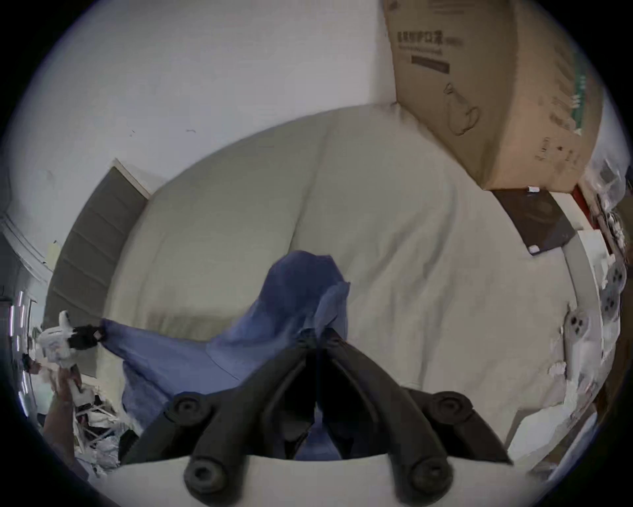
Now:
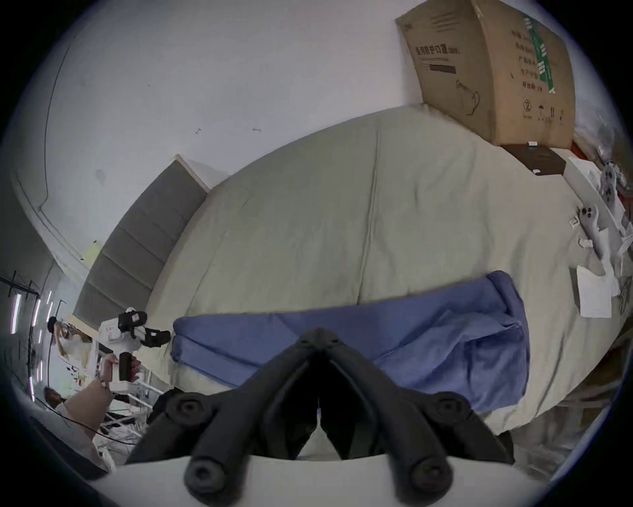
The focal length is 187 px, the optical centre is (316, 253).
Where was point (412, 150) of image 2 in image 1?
[357, 189]
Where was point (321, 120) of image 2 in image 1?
[264, 118]
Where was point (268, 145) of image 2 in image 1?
[205, 148]
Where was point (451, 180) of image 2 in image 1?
[400, 270]
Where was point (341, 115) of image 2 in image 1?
[288, 112]
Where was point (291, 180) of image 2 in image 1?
[205, 216]
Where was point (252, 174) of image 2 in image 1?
[182, 188]
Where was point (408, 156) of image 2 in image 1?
[347, 205]
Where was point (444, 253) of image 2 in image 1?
hidden
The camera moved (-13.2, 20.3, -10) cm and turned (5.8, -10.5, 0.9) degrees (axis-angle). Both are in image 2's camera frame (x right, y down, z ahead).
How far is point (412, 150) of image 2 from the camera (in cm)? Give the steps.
Match in image 1: (357, 189)
Lens distortion: too large to triangulate
Estimated depth ~ 43.4 cm
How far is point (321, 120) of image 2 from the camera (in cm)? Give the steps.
Match in image 1: (264, 118)
Lens distortion: too large to triangulate
Estimated depth ~ 84.3 cm
